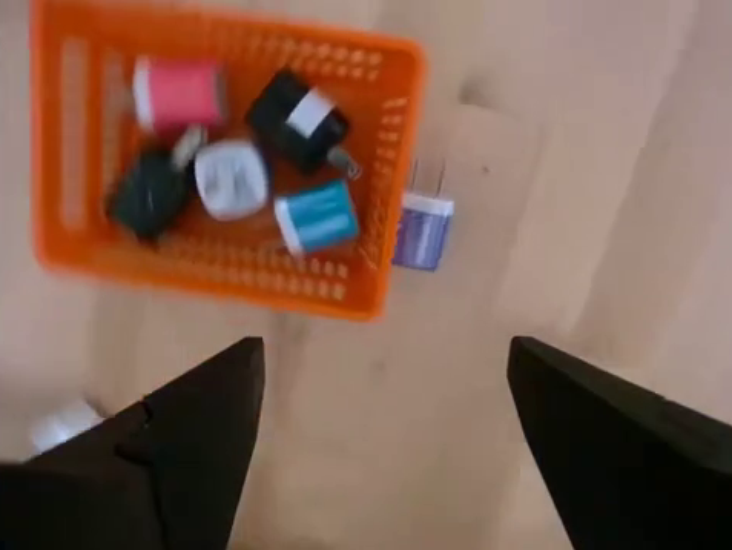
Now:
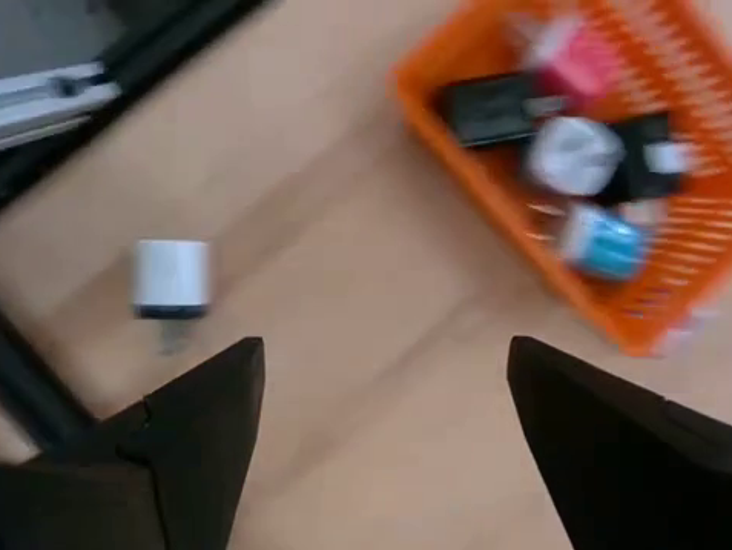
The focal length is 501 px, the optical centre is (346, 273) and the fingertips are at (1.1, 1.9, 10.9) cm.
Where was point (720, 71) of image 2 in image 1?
[268, 30]
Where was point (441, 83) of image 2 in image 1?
[102, 209]
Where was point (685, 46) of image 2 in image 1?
[229, 30]
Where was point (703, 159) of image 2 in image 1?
[334, 90]
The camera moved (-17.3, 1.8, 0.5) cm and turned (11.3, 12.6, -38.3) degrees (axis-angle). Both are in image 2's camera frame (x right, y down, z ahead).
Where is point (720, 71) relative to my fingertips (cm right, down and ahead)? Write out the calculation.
In image 1: (268, 30)
Lens distortion: small
Without the rotation = (268, 30) rotated by (-11.3, -12.6, 38.3) degrees = (300, 102)
Parallax in x = 300 - 720 = -420 px
Pixels from centre = 300 - 346 = -46 px
Depth = (focal length * move right - pixels from centre * move ahead) / parallax = (501 * (-17.3) - (-46) * 0.5) / (-420) = (-8667.3 - (-23)) / (-420) = -8644.3 / (-420) = 20.6 cm
Right of the camera ~ 15.6 cm
Down from the camera ~ -8.4 cm
From the fingertips = (right, down, depth) - fingertips = (15.6, -8.4, 20.6) - (1.1, 1.9, 10.9) = (14.5, -10.3, 9.7) cm
Between the fingers? no
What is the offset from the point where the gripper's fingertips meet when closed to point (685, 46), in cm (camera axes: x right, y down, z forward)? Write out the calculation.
In image 1: (229, 30)
Lens distortion: small
Without the rotation = (229, 30) rotated by (-11.3, -12.6, 38.3) degrees = (271, 77)
Parallax in x = 271 - 685 = -414 px
Pixels from centre = 271 - 346 = -75 px
Depth = (focal length * move right - pixels from centre * move ahead) / parallax = (501 * (-17.3) - (-75) * 0.5) / (-414) = (-8667.3 - (-37.5)) / (-414) = -8629.8 / (-414) = 20.8 cm
Right of the camera = (x - centre x) * depth / focal length = (685 - 346) * 20.8 / 501 = 14.1 cm
Down from the camera = (y - centre y) * depth / focal length = (46 - 273) * 20.8 / 501 = -9.4 cm
From the fingertips = (right, down, depth) - fingertips = (14.1, -9.4, 20.8) - (1.1, 1.9, 10.9) = (13.0, -11.3, 9.9) cm
Between the fingers? no
